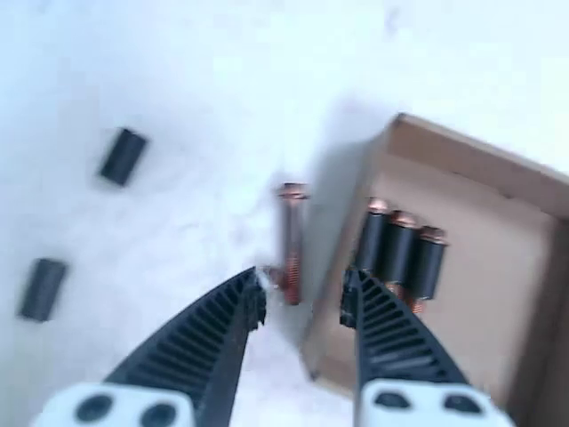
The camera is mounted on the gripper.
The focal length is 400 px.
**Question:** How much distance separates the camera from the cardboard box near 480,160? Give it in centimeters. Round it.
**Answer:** It's about 22 cm away.

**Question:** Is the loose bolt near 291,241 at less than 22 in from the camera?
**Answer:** yes

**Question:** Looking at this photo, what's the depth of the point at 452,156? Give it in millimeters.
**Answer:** Somewhere near 228 mm.

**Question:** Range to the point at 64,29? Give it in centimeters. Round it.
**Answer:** Looks like 25 cm.

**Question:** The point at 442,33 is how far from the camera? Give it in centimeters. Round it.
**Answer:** I'd estimate 26 cm.

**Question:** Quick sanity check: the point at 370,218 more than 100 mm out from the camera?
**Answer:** yes

